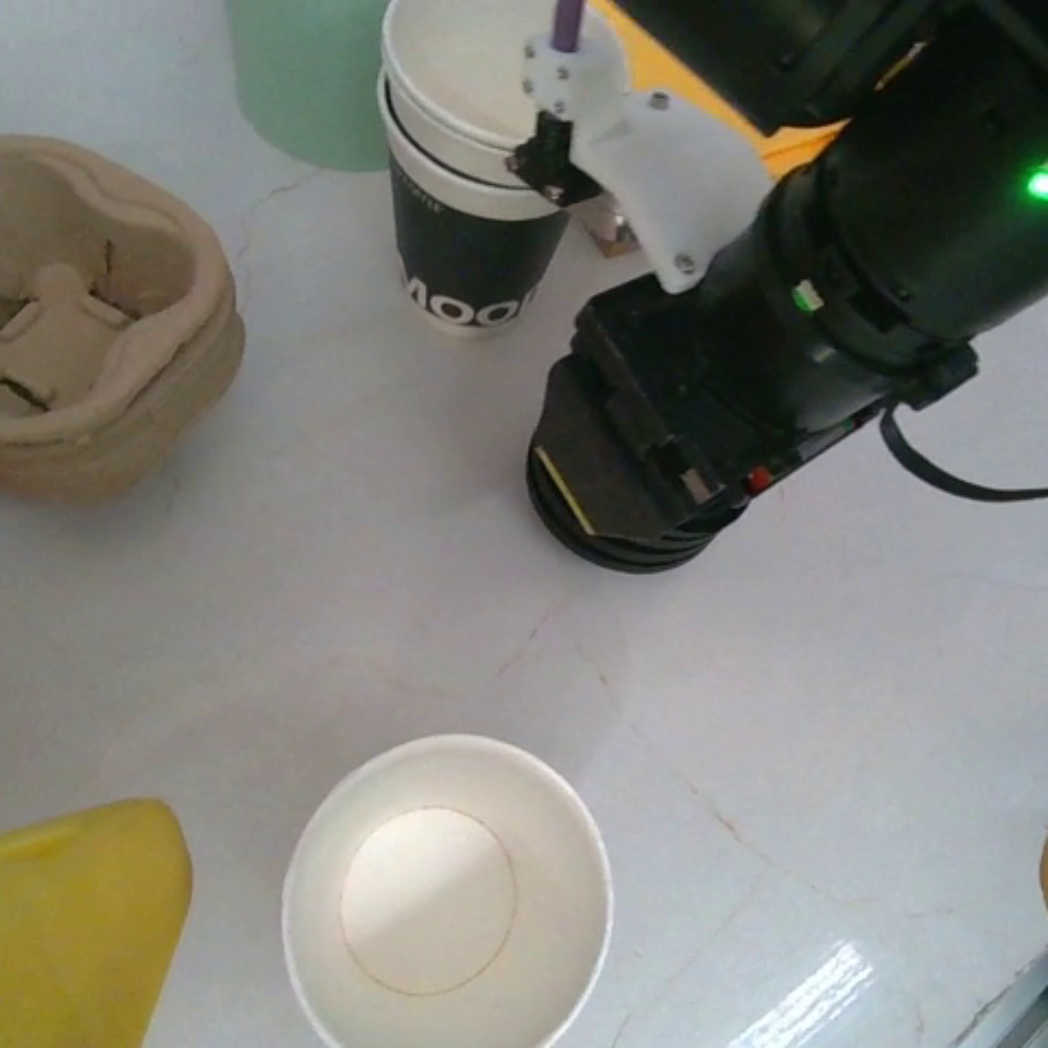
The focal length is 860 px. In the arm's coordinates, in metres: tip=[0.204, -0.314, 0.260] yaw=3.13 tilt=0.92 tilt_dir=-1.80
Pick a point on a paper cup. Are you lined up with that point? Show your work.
Paper cup: at (444, 896)
Going straight down, the gripper lands at: (428, 905)
Error right in the image ~ 0.006 m
Error up in the image ~ 0.003 m
Image right, in the arm's axes = (cos(yaw), sin(yaw)) = (cos(3.13), sin(3.13)) = (-1.000, 0.012)
Image up, in the arm's axes = (-sin(yaw), cos(yaw)) = (-0.012, -1.000)
Move = error right * image right + error up * image up = 0.006 * (-1.000, 0.012) + 0.003 * (-0.012, -1.000) = (-0.006, -0.003) m
Goal = tip + move = (0.204, -0.314) + (-0.006, -0.003) = (0.198, -0.317) m
Distance to move = sqrt((-0.006)**2 + (-0.003)**2) = 0.007 m
Lined up (within 0.02 m)? 0.007 < 0.02, so yes
